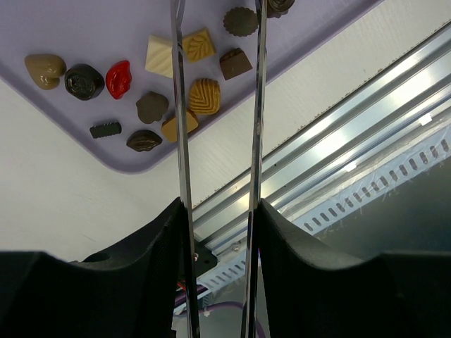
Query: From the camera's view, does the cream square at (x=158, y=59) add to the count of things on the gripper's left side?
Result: yes
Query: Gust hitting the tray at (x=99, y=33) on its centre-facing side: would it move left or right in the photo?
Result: left
